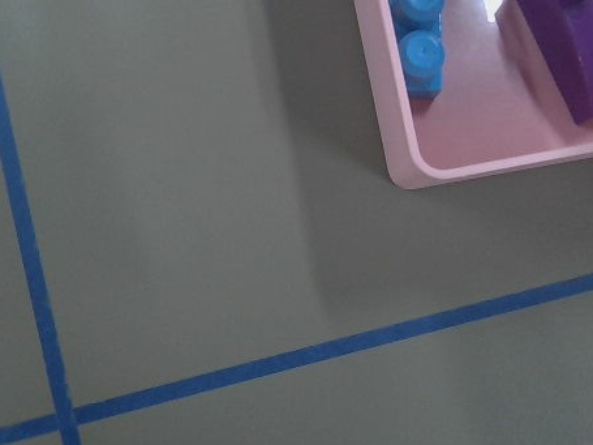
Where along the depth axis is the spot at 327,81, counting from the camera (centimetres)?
37.0cm
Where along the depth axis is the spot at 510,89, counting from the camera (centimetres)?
37.3cm
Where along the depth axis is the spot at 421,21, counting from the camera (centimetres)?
34.2cm
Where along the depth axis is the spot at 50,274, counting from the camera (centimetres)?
35.5cm
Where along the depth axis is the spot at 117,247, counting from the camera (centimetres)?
35.7cm
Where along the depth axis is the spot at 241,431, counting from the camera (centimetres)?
34.9cm
